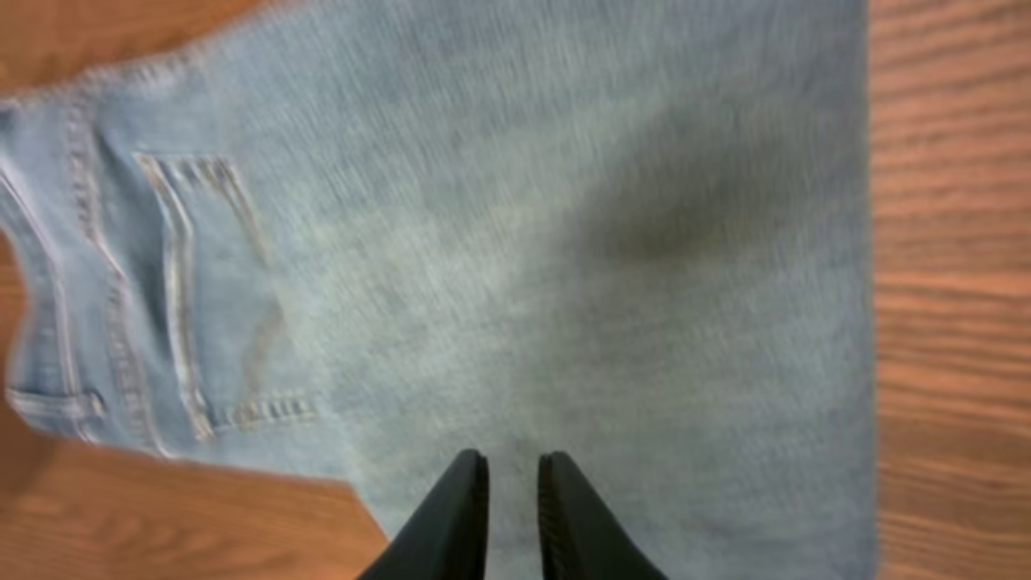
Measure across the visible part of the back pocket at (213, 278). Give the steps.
True span ≈ 15.0 cm
Edge pixels: (180, 157), (253, 424)
Apparent span = √((253 - 180)² + (424 - 157)²) = 277 px
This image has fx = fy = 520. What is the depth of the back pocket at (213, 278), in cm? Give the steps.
Distance from the camera = focal length · true span / apparent span = 520 · 15.0 / 277 = 28.2 cm
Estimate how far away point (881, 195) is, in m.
0.18
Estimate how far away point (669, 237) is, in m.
0.20
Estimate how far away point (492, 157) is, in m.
0.22
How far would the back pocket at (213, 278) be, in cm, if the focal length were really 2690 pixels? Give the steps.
Distance from the camera = focal length · true span / apparent span = 2690 · 15.0 / 277 = 145.7 cm
